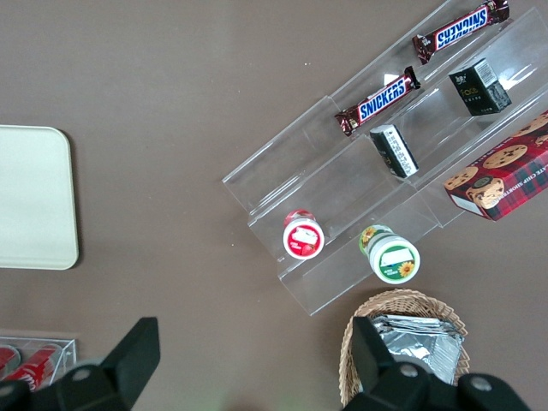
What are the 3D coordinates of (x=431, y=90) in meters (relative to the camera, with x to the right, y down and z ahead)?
(0.242, -0.180, 0.544)

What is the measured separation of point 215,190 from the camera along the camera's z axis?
0.603 m

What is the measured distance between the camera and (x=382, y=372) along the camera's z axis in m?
0.104

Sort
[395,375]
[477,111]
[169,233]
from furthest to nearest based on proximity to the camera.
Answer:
1. [169,233]
2. [477,111]
3. [395,375]

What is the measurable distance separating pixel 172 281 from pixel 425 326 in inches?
18.03

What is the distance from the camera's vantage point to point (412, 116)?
0.577 meters

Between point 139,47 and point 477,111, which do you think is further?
point 139,47

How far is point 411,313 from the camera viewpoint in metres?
0.622

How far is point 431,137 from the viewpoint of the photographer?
23.12 inches

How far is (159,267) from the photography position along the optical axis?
2.068ft

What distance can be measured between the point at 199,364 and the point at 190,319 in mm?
95

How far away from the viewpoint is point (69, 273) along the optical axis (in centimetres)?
63.3

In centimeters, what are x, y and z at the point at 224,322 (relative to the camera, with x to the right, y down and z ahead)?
(-10.4, 22.9, 65.1)

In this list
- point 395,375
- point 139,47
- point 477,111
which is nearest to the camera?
point 395,375

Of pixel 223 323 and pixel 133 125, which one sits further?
pixel 223 323

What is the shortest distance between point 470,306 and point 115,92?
29.53 inches

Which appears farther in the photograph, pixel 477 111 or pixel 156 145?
pixel 156 145

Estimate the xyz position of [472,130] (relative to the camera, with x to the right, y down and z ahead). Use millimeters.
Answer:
(322, -121, 571)

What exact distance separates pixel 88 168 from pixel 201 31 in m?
0.303

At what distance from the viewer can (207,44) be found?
55.4 cm

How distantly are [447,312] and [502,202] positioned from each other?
0.311 m

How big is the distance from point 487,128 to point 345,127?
8.18 inches

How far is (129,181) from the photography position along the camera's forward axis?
600 mm
